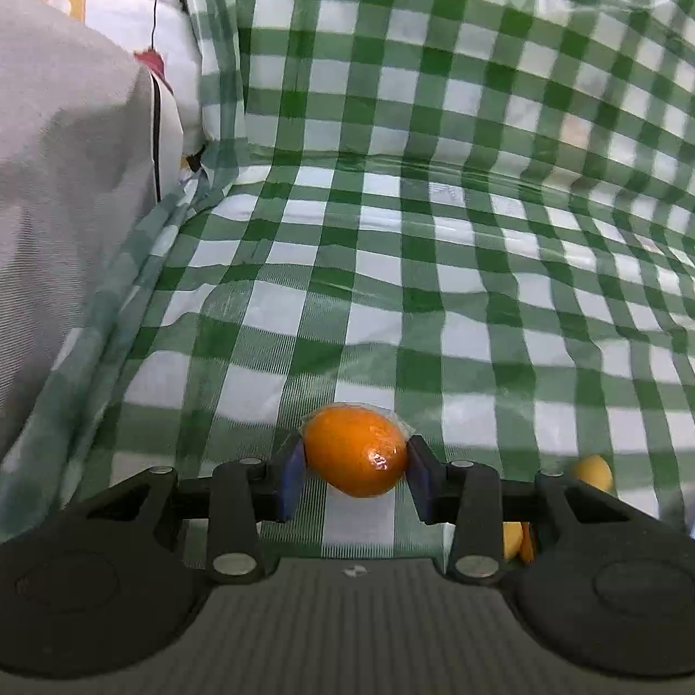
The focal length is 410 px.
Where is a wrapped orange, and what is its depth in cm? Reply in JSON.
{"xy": [353, 452], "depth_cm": 13.4}
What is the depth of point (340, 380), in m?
0.223
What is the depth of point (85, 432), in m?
0.173
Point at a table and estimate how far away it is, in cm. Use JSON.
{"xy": [425, 307], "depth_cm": 26.5}
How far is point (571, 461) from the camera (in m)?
0.216
